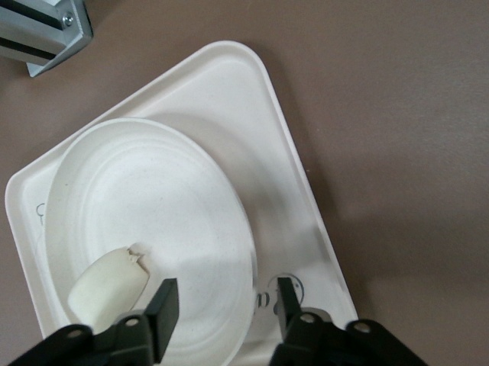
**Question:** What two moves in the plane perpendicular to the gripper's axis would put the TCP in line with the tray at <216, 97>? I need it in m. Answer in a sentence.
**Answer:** The alignment correction needed for the tray at <216, 97> in the end effector's frame is 0.009m to the left and 0.113m up.

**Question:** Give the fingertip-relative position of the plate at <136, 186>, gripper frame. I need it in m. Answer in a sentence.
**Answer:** The fingertips will meet the plate at <136, 186> after a gripper-frame move of 0.076m to the left, 0.049m up and 0.078m forward.

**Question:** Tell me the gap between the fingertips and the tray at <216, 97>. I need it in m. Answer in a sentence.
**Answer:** The tray at <216, 97> lies roughly 0.123m from the fingertips.

